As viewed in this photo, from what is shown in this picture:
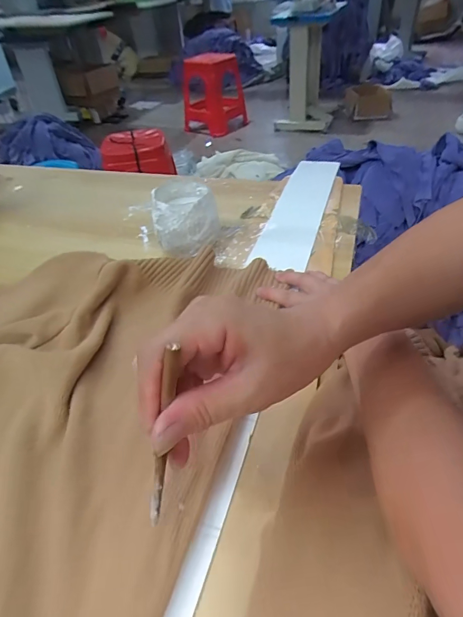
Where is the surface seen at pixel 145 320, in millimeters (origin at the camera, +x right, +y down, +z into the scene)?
(-99, 14, 441)

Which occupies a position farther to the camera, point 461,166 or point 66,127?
point 66,127

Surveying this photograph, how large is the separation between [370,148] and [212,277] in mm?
1006

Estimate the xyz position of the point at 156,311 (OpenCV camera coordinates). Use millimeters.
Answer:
(-89, 3, 453)

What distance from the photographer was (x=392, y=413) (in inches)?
9.53

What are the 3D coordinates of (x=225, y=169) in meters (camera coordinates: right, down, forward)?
(-0.029, -0.725, 2.004)

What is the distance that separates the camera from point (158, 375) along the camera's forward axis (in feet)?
0.594

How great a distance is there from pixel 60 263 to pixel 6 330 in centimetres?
10.5

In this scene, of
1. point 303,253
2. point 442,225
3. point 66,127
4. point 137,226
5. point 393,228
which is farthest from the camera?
point 66,127

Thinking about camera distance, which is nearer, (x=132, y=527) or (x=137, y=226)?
(x=132, y=527)

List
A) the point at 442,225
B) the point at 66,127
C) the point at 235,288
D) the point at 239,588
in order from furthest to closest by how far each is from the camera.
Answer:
the point at 66,127 → the point at 235,288 → the point at 442,225 → the point at 239,588

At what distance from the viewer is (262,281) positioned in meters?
0.458

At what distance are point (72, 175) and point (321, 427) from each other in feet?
2.304

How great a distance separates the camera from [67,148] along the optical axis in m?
2.025

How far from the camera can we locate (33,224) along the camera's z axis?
0.619 meters

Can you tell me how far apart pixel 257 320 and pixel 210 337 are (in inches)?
1.04

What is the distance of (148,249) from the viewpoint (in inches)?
21.91

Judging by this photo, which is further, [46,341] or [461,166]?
[461,166]

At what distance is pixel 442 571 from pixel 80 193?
2.390 ft

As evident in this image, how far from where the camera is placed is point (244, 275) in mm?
467

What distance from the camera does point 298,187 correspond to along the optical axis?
0.658 meters

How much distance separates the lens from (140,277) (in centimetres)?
46.5

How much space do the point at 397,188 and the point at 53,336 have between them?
1.060 metres
